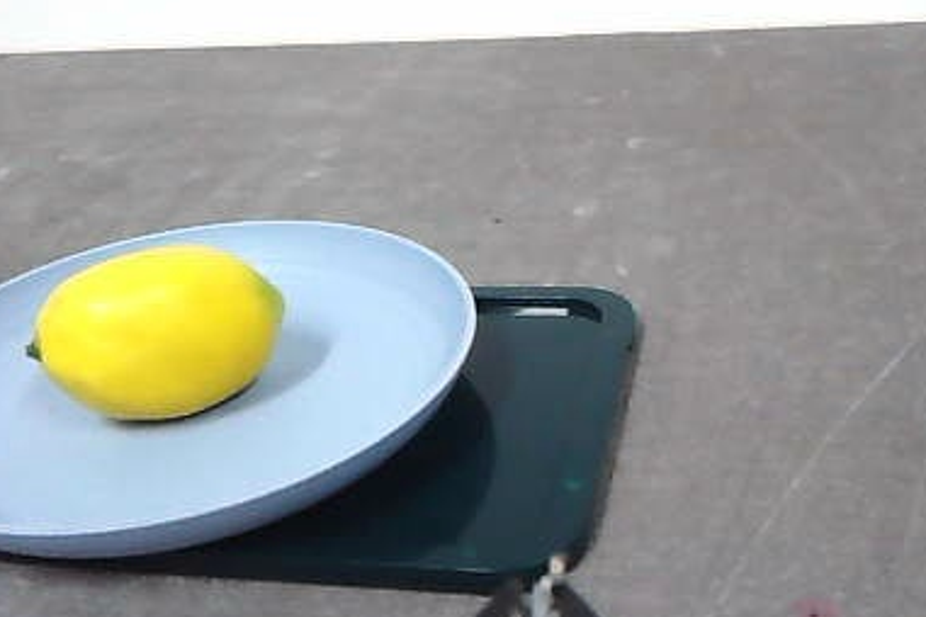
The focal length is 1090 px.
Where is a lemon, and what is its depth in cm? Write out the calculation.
Pixel: (156, 334)
Edges: (156, 248), (156, 419)
Size in pixels = 419 − 248 = 171 px
Physical size ≈ 5.5 cm
Depth = focal length × physical size / size in pixels = 1090 × 5.5 / 171 = 35.1 cm
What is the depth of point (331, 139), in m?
0.612
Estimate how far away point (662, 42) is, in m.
0.712
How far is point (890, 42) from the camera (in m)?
0.671
